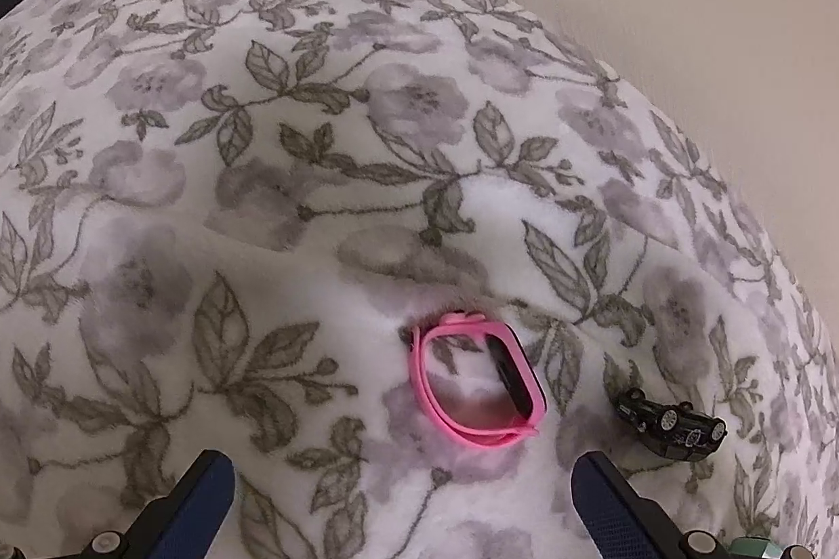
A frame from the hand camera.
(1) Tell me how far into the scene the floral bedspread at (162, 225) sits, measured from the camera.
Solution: 16.8 cm.
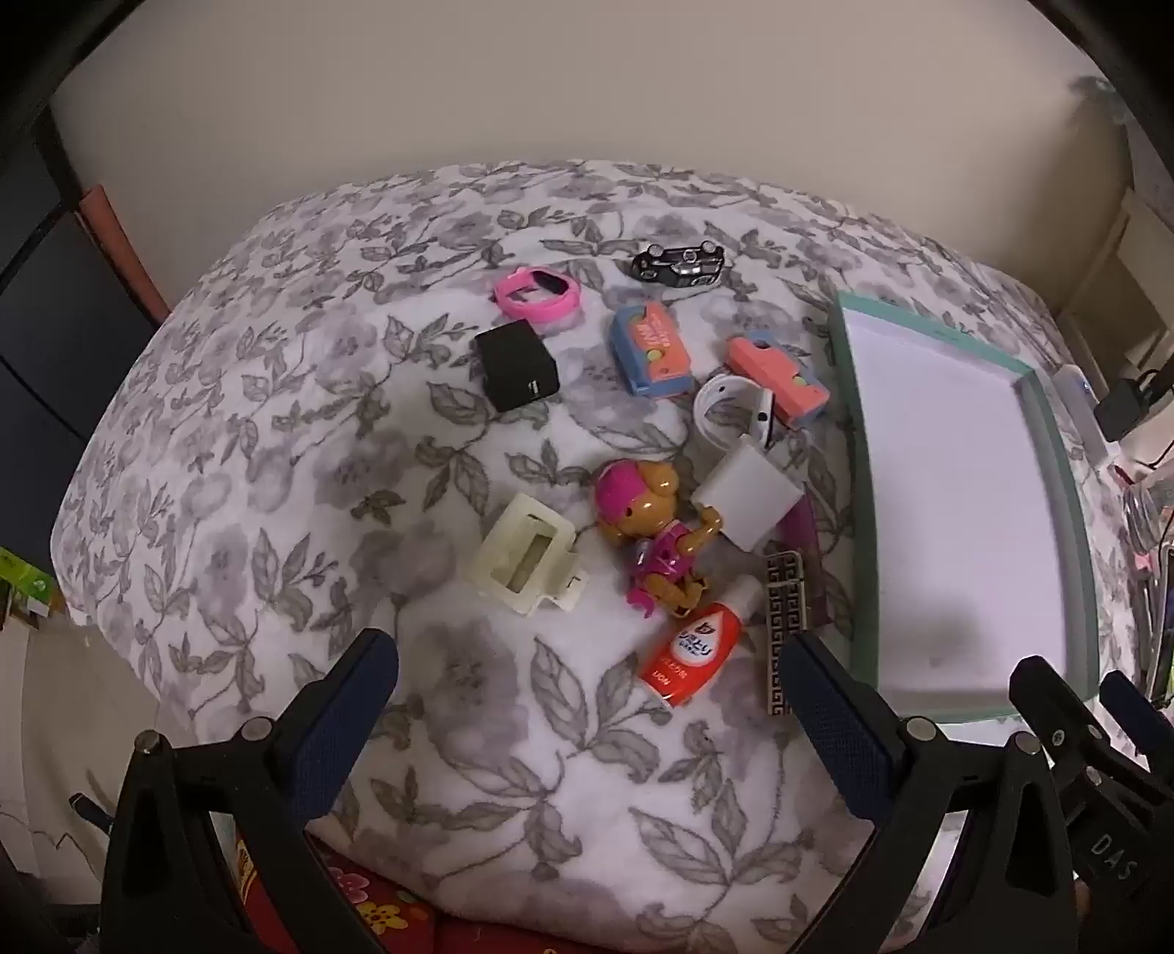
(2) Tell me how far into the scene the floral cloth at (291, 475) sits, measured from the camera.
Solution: 26.9 cm.
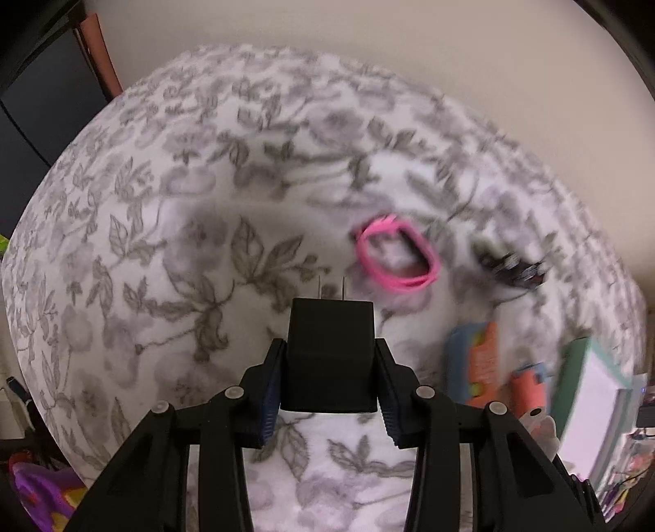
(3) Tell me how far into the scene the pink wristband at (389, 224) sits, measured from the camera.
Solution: 18.2 cm.
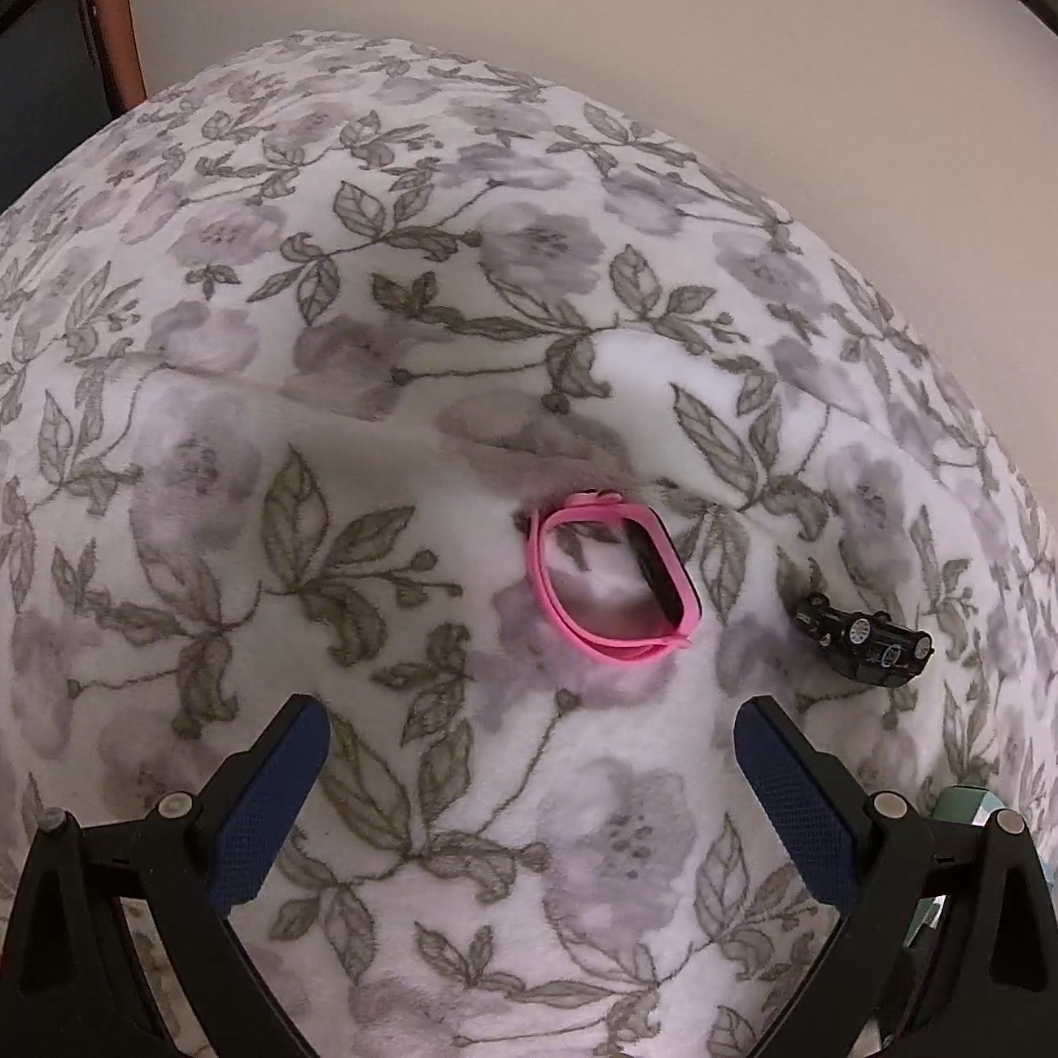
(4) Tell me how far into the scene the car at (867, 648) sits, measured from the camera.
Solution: 15.8 cm.
